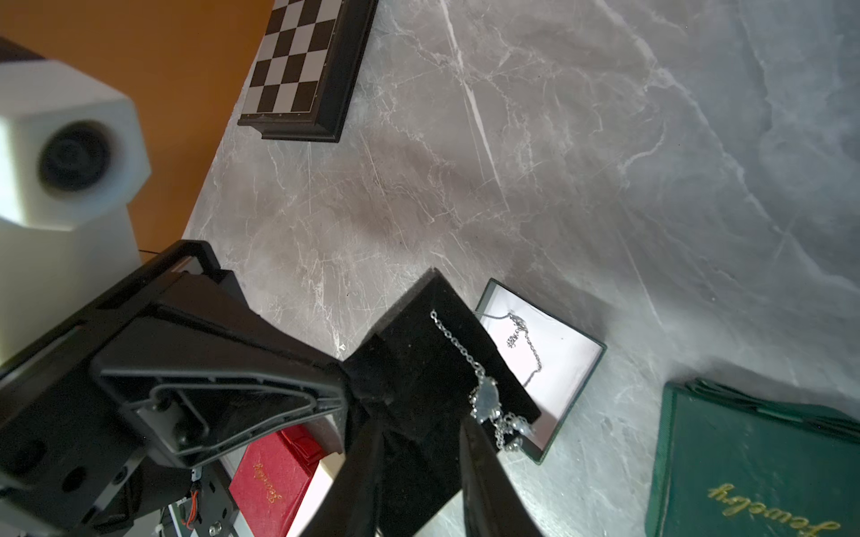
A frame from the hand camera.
In the wrist camera view, aligning the jaws with the chessboard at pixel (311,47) takes a move of 133 mm to the left and 141 mm up.
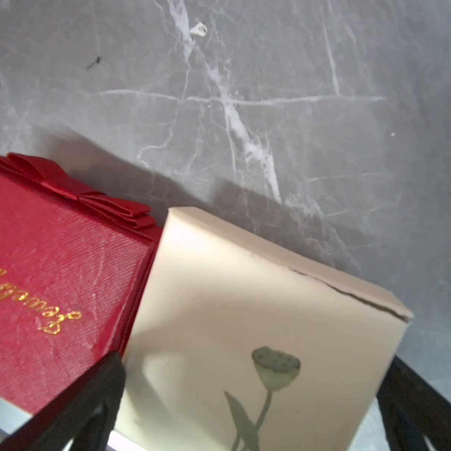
In the wrist camera view, aligning the jaws with the box at pixel (51,248) takes a move of 76 mm to the left and 35 mm up.
